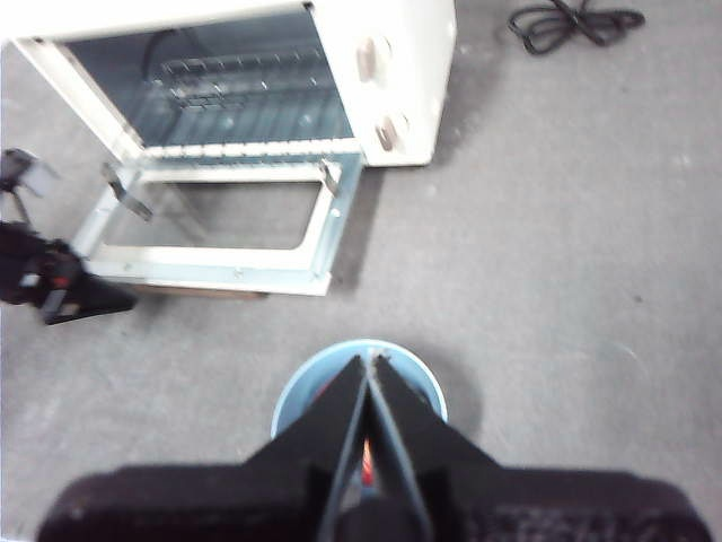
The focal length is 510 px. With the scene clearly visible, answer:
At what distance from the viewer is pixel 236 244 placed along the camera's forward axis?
1.730 ft

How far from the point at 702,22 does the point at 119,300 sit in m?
0.656

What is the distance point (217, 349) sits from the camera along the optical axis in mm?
463

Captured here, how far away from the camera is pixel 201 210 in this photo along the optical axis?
0.567m

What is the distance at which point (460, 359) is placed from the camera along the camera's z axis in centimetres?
40.5

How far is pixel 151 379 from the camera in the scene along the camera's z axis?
46.1 cm

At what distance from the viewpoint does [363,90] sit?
16.79 inches

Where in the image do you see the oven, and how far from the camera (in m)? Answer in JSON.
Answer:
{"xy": [412, 67], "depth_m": 0.401}

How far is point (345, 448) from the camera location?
0.085 metres

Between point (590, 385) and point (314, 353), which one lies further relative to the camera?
point (314, 353)

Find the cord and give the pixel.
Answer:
[570,24]

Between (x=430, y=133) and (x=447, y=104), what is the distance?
0.114 m

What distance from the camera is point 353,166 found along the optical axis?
49.1 centimetres

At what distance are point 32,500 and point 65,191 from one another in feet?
1.236

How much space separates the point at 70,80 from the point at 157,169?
0.114 m

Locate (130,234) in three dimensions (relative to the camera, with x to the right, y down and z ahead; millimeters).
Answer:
(-268, -39, 572)

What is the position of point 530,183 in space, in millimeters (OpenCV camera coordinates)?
(152, -81, 481)

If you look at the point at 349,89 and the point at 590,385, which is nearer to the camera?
the point at 590,385

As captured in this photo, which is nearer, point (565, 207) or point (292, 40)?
point (565, 207)

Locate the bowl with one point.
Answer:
[423,385]
